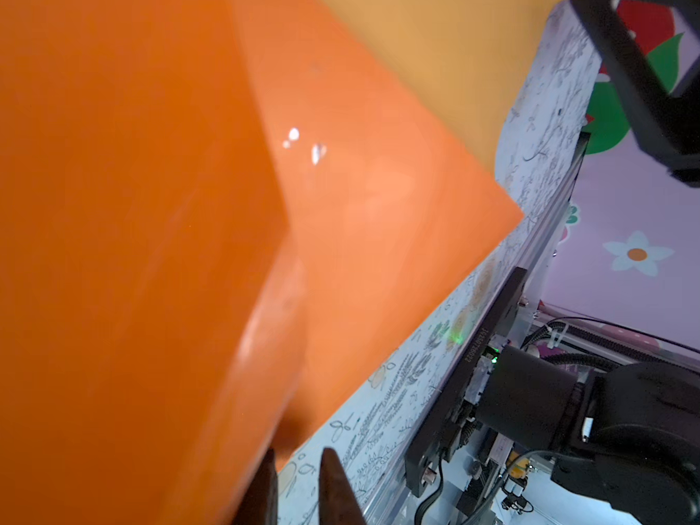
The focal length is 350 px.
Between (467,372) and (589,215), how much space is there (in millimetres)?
347

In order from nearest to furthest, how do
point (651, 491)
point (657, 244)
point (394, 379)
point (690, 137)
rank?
1. point (690, 137)
2. point (394, 379)
3. point (651, 491)
4. point (657, 244)

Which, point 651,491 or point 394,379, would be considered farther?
point 651,491

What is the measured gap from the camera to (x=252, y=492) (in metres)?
0.072

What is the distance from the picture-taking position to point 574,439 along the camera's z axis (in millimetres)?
246

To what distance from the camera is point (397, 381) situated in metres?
0.176

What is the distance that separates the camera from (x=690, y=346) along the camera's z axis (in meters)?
0.525

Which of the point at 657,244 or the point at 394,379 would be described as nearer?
the point at 394,379

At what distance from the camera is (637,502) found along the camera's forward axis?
0.222 metres

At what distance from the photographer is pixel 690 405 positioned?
9.48 inches

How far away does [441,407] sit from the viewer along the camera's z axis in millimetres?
254

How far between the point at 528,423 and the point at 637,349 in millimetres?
401

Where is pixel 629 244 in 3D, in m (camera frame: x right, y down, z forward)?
(0.346, -0.021, 0.496)

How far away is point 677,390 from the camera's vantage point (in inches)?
9.91

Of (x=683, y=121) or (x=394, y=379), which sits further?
(x=394, y=379)

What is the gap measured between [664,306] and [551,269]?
12.7cm

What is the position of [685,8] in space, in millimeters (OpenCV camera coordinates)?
(90, -65, 111)

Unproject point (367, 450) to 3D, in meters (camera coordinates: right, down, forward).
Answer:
(0.008, 0.087, 0.175)

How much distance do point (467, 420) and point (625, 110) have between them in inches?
9.30

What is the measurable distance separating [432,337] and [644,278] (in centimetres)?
45.3

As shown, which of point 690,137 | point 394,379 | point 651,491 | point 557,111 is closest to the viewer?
point 690,137

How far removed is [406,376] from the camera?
185 mm

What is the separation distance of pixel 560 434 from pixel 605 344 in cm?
37.8
